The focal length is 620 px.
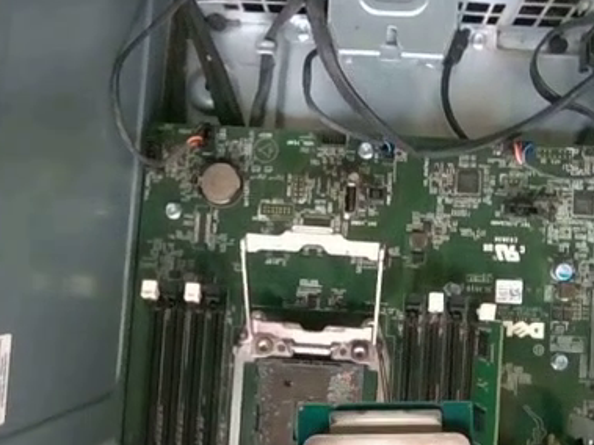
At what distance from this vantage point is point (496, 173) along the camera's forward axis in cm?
30.4

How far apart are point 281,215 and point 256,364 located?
0.07m

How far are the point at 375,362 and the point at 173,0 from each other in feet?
0.69

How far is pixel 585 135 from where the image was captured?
1.028ft

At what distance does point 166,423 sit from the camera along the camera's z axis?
30.4cm

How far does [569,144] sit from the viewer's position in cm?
30.2

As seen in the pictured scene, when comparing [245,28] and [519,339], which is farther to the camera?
[245,28]

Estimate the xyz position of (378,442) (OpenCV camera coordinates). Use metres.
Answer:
(0.021, 0.056, 0.155)

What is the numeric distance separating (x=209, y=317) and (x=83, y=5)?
148 mm

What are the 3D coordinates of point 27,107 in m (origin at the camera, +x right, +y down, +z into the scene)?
(-0.090, -0.038, 0.217)

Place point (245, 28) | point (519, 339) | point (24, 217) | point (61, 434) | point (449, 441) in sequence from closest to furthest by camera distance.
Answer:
1. point (449, 441)
2. point (24, 217)
3. point (61, 434)
4. point (519, 339)
5. point (245, 28)

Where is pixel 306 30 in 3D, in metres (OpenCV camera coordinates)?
(0.006, -0.101, 0.334)

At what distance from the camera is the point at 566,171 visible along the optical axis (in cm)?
30.0

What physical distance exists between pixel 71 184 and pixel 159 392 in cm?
11.4

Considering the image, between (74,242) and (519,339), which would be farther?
(519,339)

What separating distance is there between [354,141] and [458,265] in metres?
0.08

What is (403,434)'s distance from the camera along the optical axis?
0.16 metres

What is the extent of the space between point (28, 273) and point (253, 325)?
0.369ft

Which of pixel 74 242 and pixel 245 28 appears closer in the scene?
pixel 74 242

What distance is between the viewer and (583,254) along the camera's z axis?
29.5 centimetres

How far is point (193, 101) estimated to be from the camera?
34.0 cm

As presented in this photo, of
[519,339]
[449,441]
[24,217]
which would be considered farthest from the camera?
[519,339]

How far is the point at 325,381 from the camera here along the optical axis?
29.8 cm
